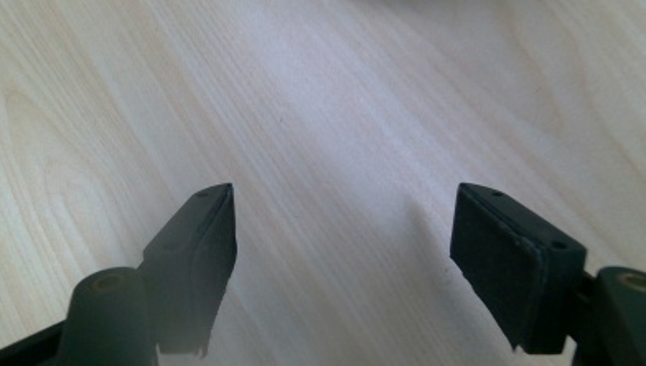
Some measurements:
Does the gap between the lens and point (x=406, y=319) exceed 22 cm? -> no
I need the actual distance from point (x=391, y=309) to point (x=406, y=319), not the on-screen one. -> approx. 0.6 cm
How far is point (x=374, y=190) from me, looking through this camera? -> approx. 13.4 cm
